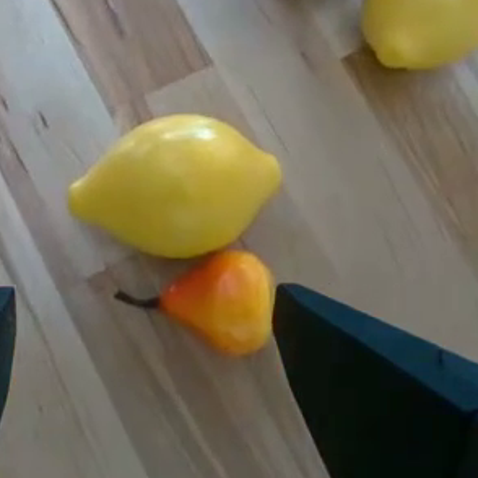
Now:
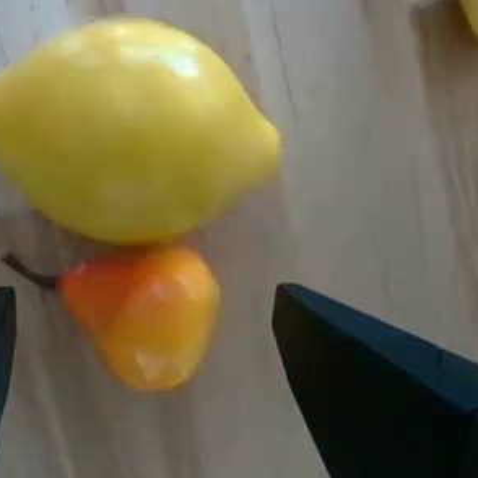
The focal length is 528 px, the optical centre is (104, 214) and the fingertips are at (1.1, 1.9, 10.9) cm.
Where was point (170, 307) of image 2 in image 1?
[240, 287]
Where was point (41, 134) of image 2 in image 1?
[129, 198]
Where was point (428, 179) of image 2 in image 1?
[393, 165]
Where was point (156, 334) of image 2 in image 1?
[237, 309]
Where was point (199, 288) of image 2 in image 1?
[255, 269]
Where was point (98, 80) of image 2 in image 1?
[154, 158]
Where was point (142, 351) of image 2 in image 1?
[231, 324]
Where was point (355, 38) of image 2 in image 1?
[309, 87]
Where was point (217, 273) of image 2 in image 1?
[262, 258]
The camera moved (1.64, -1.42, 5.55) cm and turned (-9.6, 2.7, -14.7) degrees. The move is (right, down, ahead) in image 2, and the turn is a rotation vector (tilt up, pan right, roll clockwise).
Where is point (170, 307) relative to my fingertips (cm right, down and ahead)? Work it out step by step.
In image 1: (240, 287)
Lens distortion: small
With the camera's turn undone = (240, 287) rotated by (9.6, -2.7, 14.7) degrees = (201, 227)
Parallax in y = 227 - 307 = -80 px
Pixels from centre = 227 - 214 = 13 px
Depth = (focal length * move down - pixels from centre * move ahead) / parallax = (528 * (-1.42) - 13 * 5.55) / (-80) = (-749.76 - 72.15) / (-80) = -821.91 / (-80) = 10.3 cm
Right of the camera = (x - centre x) * depth / focal length = (170 - 104) * 10.3 / 528 = 1.3 cm
Down from the camera = (y - centre y) * depth / focal length = (307 - 214) * 10.3 / 528 = 1.8 cm
From the fingertips = (right, down, depth) - fingertips = (1.3, 1.8, 10.3) - (1.1, 1.9, 10.9) = (0.2, -0.1, -0.6) cm
Would the fingertips close on that exact spot? yes
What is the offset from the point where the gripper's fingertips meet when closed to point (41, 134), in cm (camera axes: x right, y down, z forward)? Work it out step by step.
In image 1: (129, 198)
Lens distortion: small
With the camera's turn undone = (129, 198) rotated by (9.6, -2.7, 14.7) degrees = (119, 113)
Parallax in x = 119 - 41 = 78 px
Pixels from centre = 119 - 104 = 15 px
Depth = (focal length * move right - pixels from centre * move ahead) / parallax = (528 * 1.64 - 15 * 5.55) / 78 = (865.92 - 83.25) / 78 = 782.67 / 78 = 10.0 cm
Right of the camera = (x - centre x) * depth / focal length = (41 - 104) * 10.0 / 528 = -1.2 cm
Down from the camera = (y - centre y) * depth / focal length = (134 - 214) * 10.0 / 528 = -1.5 cm
From the fingertips = (right, down, depth) - fingertips = (-1.2, -1.5, 10.0) - (1.1, 1.9, 10.9) = (-2.3, -3.4, -0.9) cm
Would the fingertips close on that exact spot? no
